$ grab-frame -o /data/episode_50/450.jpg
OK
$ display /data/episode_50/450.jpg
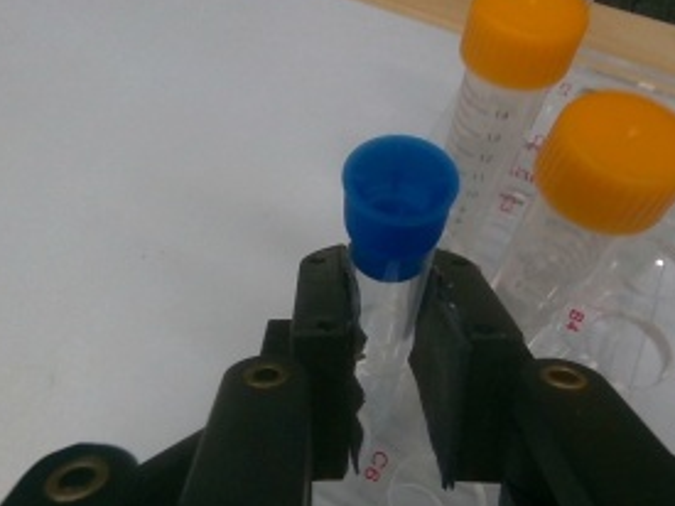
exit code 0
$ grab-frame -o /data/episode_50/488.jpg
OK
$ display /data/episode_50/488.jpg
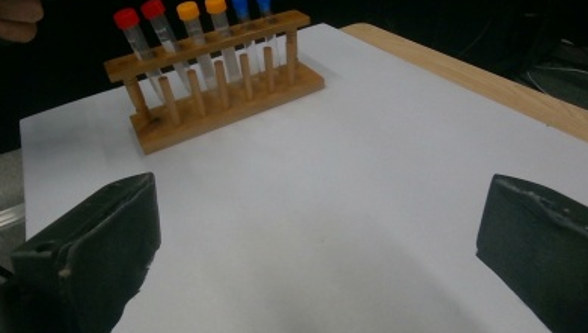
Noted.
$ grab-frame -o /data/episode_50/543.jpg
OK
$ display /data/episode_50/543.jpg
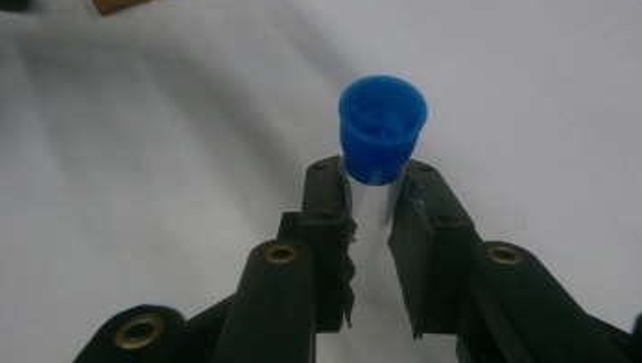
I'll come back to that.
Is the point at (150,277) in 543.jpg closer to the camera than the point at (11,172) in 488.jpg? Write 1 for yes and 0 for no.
1
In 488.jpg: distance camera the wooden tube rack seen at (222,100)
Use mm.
383 mm
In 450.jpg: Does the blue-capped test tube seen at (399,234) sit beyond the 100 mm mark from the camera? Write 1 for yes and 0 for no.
0
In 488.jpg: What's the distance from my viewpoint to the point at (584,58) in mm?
1666 mm
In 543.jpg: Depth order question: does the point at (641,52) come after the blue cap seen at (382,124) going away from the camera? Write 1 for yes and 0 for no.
1
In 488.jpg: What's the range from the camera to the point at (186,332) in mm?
218 mm
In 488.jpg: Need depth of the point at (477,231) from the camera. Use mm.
266 mm
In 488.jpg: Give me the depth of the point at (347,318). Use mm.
221 mm
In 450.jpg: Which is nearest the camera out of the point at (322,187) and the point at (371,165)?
The point at (371,165)
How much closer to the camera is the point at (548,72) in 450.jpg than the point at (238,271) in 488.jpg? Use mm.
152 mm
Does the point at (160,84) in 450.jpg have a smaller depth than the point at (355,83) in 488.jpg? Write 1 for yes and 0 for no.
1
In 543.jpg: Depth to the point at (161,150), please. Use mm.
237 mm
